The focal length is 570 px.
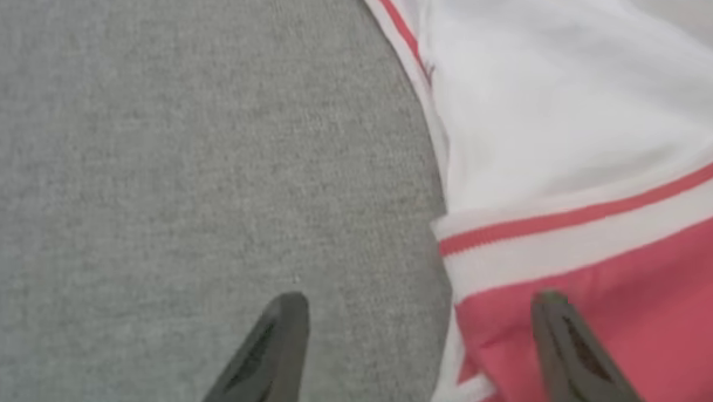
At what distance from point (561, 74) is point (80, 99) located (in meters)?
0.13

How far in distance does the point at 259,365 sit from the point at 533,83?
110 mm

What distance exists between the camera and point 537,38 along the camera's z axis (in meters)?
0.17

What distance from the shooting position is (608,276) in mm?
120

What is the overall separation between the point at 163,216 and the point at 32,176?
3.3 cm

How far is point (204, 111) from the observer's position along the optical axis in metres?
0.15

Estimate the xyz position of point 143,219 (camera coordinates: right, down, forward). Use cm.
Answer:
(-4.8, 0.5, 13.5)

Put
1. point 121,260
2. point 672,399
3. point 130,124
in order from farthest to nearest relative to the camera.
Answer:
point 130,124
point 121,260
point 672,399

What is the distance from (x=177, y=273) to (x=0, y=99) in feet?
0.23

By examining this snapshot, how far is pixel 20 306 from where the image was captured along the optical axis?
0.400 ft

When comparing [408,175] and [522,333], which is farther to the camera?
[408,175]

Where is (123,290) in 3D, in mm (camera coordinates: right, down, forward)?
(-49, 19, 125)

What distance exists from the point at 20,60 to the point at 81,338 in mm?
86

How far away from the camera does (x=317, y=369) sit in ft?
0.38

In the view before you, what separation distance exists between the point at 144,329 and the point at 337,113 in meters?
0.07

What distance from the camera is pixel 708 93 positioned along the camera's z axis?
0.15 meters

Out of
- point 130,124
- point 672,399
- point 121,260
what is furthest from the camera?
point 130,124

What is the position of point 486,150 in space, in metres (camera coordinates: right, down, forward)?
(0.033, -0.013, 0.143)

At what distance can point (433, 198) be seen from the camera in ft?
0.46

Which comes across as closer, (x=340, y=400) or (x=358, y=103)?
(x=340, y=400)

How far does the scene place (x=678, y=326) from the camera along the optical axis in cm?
11.8

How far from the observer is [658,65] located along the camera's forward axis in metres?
0.16

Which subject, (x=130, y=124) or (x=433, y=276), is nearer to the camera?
(x=433, y=276)
